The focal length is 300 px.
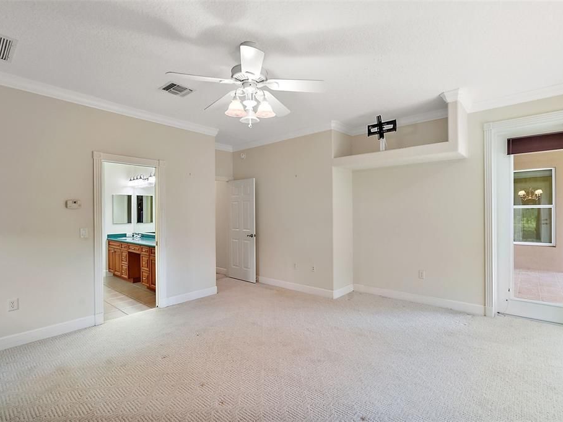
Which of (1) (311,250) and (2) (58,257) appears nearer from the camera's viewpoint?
(2) (58,257)

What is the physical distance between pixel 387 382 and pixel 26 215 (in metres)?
3.81

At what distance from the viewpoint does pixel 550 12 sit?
1975 millimetres

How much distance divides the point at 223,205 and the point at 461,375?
5.21 metres

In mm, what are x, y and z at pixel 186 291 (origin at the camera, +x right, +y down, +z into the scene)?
(-1434, 1225, 4579)

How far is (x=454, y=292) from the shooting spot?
12.9ft

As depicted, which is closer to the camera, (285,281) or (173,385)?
(173,385)

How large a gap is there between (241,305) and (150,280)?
1.88 metres

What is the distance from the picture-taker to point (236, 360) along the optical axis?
273cm

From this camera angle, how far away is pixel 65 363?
2.76 m

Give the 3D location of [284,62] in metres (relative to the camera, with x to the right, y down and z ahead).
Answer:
(0.03, -1.33, 2.69)

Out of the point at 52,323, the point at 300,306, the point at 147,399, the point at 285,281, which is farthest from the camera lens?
the point at 285,281

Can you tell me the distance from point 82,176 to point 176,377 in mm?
2542

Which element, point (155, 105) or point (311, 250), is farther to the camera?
point (311, 250)

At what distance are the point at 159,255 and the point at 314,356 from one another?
2.63 meters

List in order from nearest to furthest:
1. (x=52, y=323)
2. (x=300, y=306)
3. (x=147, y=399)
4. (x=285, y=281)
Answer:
(x=147, y=399) < (x=52, y=323) < (x=300, y=306) < (x=285, y=281)

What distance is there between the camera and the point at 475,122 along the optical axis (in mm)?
3727

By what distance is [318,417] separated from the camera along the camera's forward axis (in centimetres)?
195

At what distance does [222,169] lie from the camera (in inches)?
237

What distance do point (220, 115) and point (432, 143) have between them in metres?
2.87

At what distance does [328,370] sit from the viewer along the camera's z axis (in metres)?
2.52

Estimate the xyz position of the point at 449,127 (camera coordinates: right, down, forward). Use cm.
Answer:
(201, -99, 346)

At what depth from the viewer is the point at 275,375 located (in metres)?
2.46
